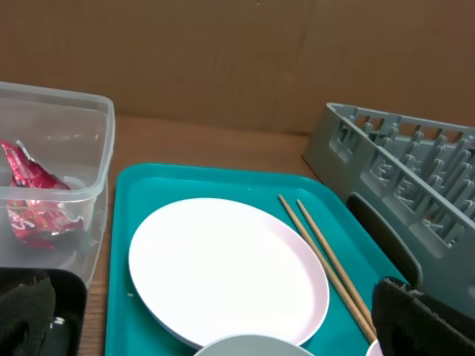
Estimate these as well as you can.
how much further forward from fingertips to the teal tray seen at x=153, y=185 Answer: 30 cm
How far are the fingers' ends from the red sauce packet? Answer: 17 cm
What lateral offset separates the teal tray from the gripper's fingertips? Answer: left: 8 cm
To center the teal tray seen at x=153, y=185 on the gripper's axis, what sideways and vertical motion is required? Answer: left: 8 cm; down: 13 cm
